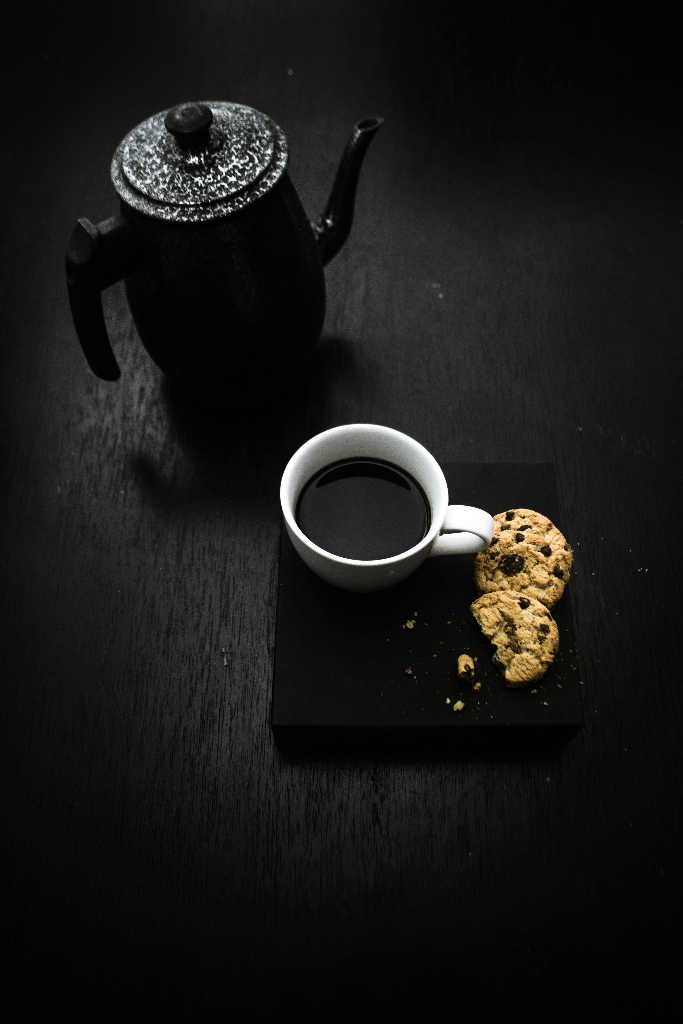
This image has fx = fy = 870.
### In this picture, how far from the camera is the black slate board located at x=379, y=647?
49.3 centimetres

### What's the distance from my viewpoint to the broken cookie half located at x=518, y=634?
48.1 centimetres

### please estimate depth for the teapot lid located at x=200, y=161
49.0 centimetres

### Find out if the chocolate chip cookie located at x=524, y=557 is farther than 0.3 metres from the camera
yes

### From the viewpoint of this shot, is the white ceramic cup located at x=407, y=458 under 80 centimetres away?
yes

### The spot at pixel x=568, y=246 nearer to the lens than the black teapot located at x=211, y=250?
no

